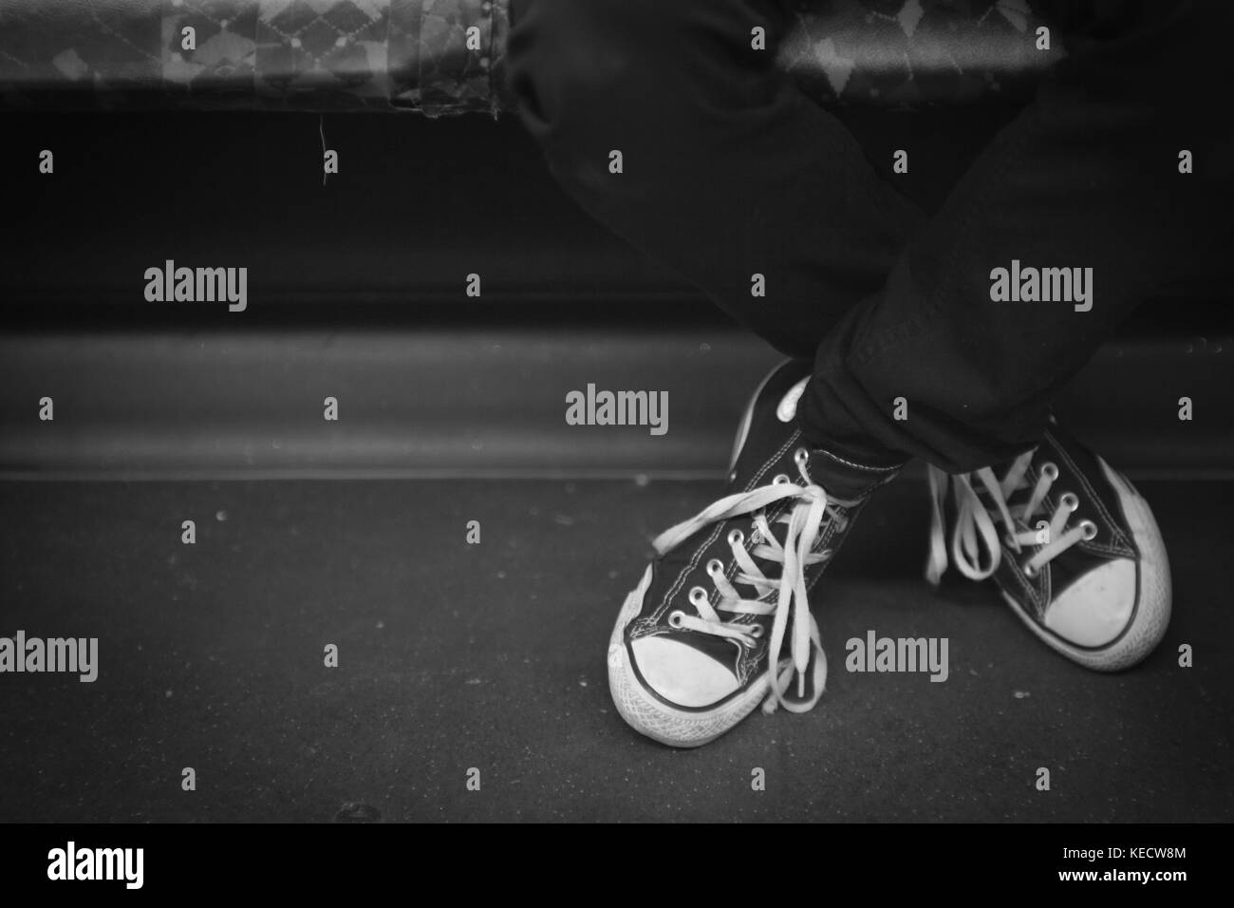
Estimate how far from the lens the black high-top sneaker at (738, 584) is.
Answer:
Approximately 0.844 meters
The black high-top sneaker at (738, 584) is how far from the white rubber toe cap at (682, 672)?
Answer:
Approximately 0.073 meters
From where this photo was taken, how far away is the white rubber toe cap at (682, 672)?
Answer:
Approximately 0.805 meters
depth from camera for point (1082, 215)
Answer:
Approximately 0.748 meters
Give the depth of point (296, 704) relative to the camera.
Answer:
Approximately 0.837 meters
